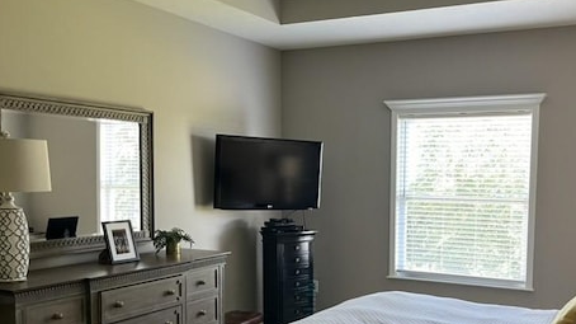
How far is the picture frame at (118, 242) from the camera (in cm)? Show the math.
Edges: (116, 220), (123, 263)
Real span ~ 28.0 cm
Span in the image = sqrt((123 - 116)**2 + (263 - 220)**2) = 44 px
Focal length ~ 610 px
Distance = focal length * real span / span in the image = 610 * 28.0 / 44 = 388.2 cm
